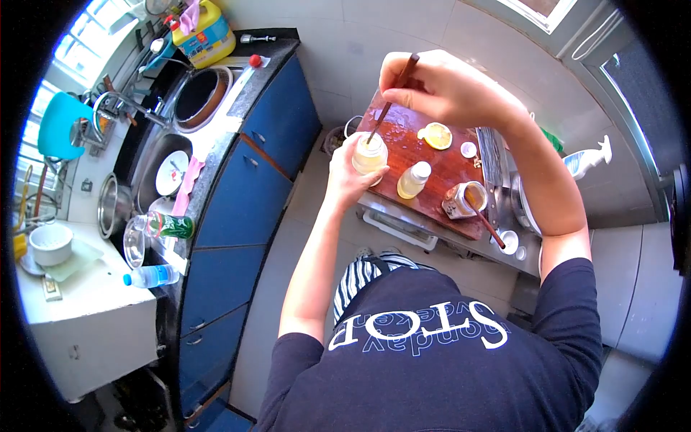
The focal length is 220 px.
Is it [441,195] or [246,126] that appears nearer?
[441,195]

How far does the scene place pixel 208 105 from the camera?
555mm

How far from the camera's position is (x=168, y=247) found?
21.59 inches

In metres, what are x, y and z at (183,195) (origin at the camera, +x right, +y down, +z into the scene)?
(-0.535, -0.075, 0.552)

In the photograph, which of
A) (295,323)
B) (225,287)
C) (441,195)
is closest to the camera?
(295,323)

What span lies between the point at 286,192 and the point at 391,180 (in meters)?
0.822

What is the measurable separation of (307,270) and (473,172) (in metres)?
0.466

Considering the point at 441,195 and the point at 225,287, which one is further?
the point at 225,287

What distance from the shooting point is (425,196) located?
1.677 feet

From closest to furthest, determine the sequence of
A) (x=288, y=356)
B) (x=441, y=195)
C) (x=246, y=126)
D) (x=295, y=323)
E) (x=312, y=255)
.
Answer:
(x=288, y=356)
(x=295, y=323)
(x=312, y=255)
(x=441, y=195)
(x=246, y=126)

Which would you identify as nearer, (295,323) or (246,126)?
(295,323)

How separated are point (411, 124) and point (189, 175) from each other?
68.0cm

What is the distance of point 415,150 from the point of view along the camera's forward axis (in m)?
0.517

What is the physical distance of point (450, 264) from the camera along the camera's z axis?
1.278 meters

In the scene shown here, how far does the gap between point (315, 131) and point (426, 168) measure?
1.025 meters

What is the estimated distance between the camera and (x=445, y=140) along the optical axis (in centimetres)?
50.7

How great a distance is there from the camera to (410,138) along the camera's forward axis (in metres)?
0.521

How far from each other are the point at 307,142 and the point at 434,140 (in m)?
0.868

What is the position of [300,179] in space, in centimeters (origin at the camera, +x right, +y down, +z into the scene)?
(-31.0, -24.1, 131.0)

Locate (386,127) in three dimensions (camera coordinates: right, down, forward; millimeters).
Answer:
(89, -234, 529)

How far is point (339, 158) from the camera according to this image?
37.1 cm

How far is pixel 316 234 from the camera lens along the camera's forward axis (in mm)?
368

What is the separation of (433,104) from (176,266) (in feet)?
2.552
